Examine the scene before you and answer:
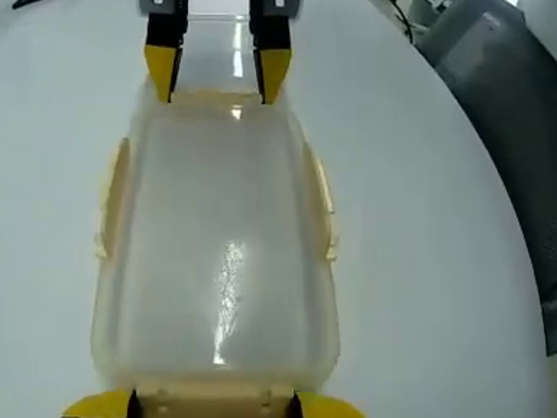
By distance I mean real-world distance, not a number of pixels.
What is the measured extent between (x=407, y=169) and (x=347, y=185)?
59mm

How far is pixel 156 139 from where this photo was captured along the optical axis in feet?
0.58

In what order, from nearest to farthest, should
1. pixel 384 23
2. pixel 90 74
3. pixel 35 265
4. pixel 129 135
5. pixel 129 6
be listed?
pixel 35 265
pixel 129 135
pixel 90 74
pixel 129 6
pixel 384 23

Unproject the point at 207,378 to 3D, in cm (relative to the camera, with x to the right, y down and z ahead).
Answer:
(-2.7, 6.8, 10.8)

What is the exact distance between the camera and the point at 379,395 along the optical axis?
12.4 centimetres

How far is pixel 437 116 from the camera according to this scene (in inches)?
10.83

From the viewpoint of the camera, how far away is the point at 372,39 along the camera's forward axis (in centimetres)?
35.6

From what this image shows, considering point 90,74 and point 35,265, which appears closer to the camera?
point 35,265

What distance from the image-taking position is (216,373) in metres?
0.11

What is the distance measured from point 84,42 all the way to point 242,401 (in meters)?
0.37

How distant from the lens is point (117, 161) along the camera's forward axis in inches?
5.73

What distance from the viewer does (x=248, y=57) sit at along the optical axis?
26.0 centimetres

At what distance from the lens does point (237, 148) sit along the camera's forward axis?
0.18m

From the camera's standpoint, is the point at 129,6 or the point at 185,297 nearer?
the point at 185,297

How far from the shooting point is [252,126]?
0.636ft

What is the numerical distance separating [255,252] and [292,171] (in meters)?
0.06

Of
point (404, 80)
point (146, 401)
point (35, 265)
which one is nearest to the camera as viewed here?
point (146, 401)

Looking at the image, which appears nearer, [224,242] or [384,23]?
[224,242]

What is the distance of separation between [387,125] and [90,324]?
0.25 meters

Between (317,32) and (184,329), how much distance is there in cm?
35.1

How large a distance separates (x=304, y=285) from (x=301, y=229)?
0.03 m

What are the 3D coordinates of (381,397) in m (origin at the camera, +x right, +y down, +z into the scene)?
(0.055, 0.088, 0.124)

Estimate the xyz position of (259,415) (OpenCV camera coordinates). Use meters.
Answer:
(-0.004, 0.077, 0.097)
